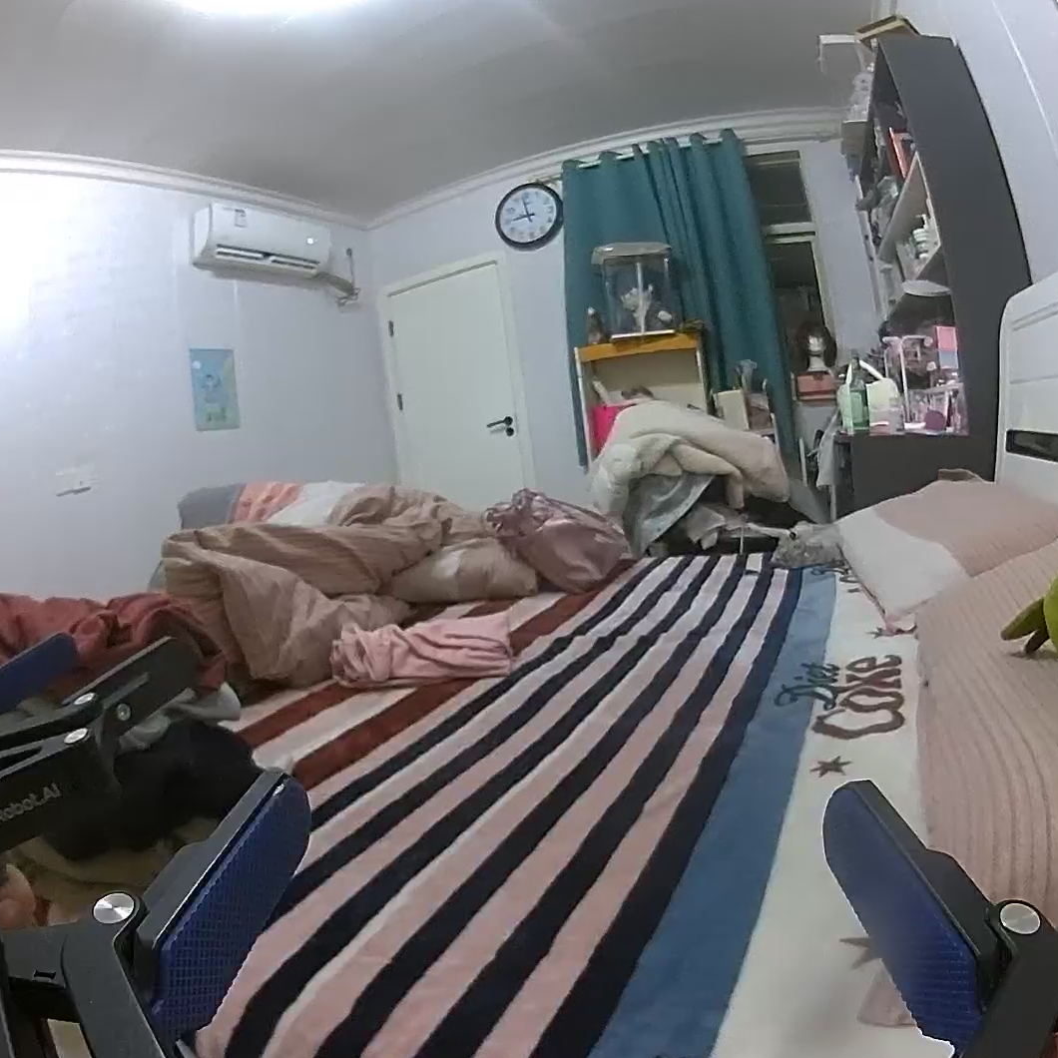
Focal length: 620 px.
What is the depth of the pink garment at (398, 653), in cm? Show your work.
Actual size ≈ 27.7 cm
Opposite edges: (332, 660), (509, 643)
Size in the image = √((509 - 332)² + (660 - 643)²) = 178 px
Depth = focal length · actual size / size in the image = 620 · 27.7 / 178 = 96.5 cm
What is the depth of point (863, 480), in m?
1.450
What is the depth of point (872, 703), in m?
0.635
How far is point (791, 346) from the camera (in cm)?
283.4
